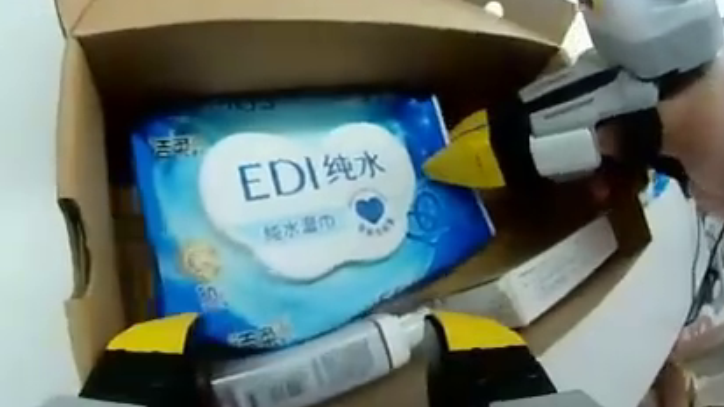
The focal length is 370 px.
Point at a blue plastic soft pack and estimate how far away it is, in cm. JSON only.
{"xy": [295, 214], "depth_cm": 16.0}
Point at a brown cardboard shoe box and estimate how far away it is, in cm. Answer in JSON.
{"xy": [183, 9], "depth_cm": 13.7}
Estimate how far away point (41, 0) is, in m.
0.21
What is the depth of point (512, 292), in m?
0.14
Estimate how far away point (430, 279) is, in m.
0.18
